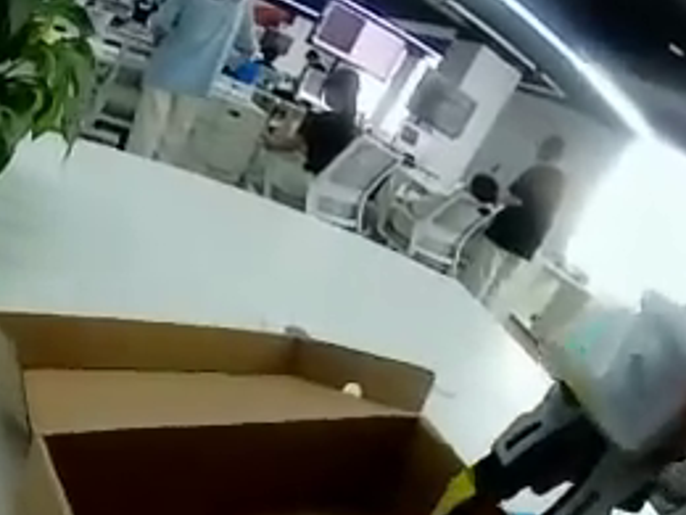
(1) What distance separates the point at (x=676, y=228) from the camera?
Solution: 418.6 cm
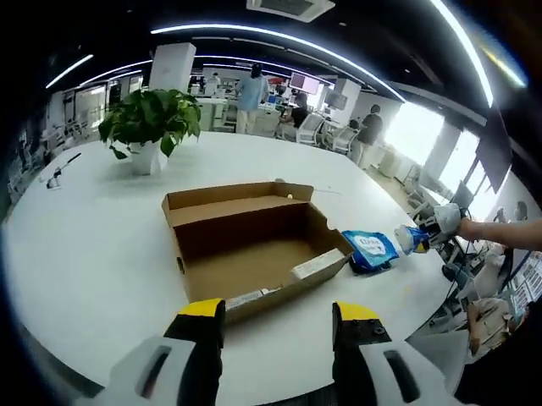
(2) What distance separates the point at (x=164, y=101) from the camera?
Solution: 31.3 cm
